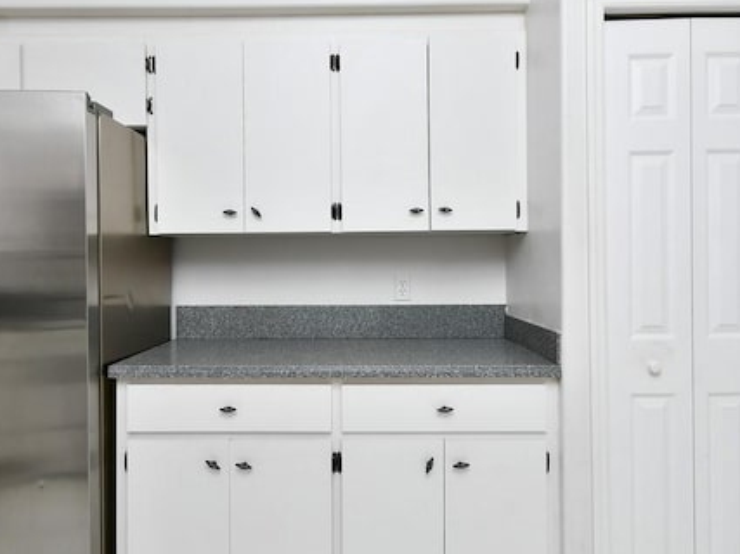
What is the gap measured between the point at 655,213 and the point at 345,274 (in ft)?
4.09

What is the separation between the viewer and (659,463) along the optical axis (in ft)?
7.14

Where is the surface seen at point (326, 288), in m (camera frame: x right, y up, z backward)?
(-0.19, -0.05, -2.89)

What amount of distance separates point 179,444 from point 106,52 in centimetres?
150

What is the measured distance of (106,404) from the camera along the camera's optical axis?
7.09 ft

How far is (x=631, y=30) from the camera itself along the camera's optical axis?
215cm

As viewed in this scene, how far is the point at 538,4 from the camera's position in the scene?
241cm

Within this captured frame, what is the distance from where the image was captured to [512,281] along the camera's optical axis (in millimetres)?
2813

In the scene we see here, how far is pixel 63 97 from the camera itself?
2.00m

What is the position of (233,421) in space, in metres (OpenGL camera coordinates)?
(-0.44, -0.46, -2.17)

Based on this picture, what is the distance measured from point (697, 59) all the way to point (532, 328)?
1.01 metres

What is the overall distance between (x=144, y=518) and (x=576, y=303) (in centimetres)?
153

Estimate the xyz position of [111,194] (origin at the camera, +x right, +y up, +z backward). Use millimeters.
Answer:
(-850, 271, -2215)

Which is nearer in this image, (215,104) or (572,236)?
(572,236)

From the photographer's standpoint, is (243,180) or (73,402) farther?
(243,180)

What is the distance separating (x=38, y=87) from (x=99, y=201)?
79 centimetres

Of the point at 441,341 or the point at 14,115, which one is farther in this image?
the point at 441,341

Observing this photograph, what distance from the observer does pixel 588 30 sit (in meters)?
2.12

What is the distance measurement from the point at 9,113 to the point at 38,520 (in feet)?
4.00

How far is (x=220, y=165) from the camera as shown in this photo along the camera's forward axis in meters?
2.57

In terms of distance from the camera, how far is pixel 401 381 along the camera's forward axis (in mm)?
2191
